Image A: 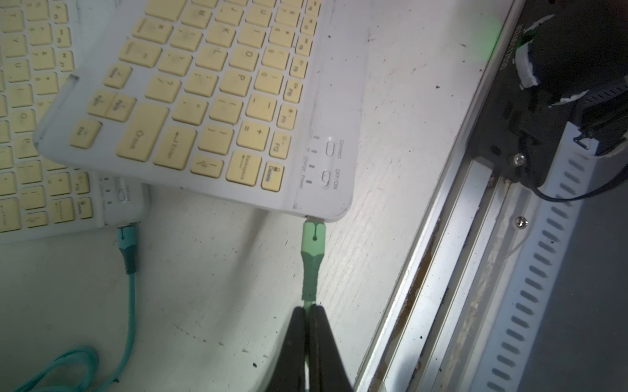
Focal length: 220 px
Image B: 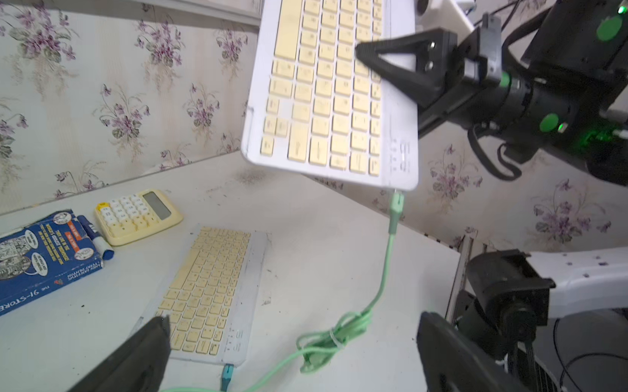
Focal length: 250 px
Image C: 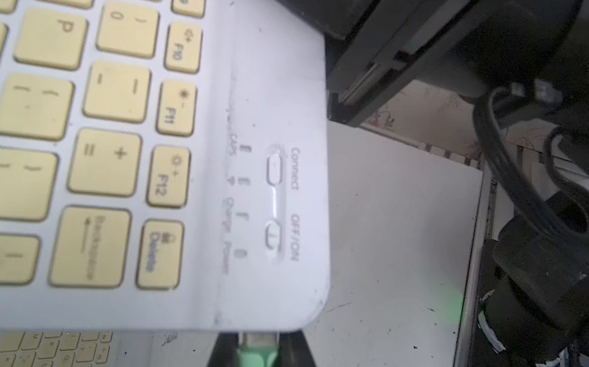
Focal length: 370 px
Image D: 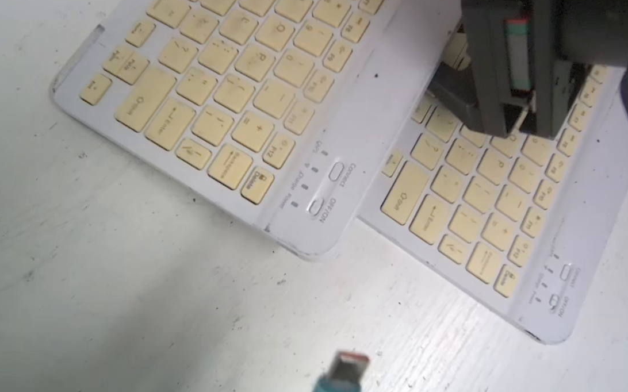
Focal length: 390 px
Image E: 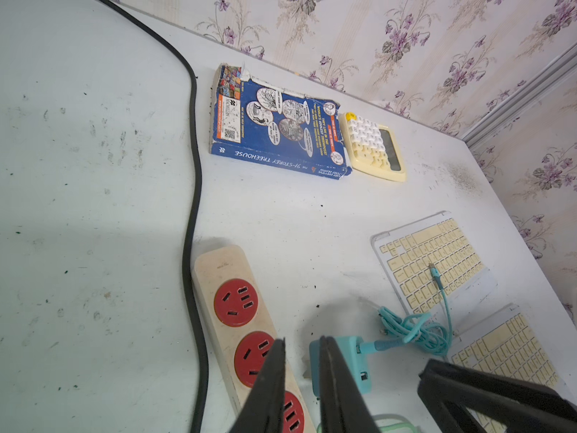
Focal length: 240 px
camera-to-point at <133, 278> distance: 215 mm.
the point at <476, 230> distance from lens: 481 mm.
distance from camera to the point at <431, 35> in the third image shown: 102 mm.
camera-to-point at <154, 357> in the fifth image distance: 195 mm.
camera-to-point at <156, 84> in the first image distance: 106 mm.
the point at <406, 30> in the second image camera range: 251 mm.
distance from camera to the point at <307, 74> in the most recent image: 535 mm.
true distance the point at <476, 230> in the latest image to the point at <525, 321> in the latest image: 168 mm.
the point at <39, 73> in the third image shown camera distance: 82 mm.
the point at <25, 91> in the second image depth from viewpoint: 439 mm.
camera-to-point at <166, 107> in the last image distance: 313 mm.
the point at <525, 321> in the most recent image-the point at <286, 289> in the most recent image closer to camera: The point at <286, 289> in the most recent image.
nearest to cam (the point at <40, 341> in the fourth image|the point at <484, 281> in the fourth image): The point at <40, 341> in the fourth image.
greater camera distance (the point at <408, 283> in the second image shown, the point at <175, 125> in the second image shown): The point at <175, 125> in the second image shown.
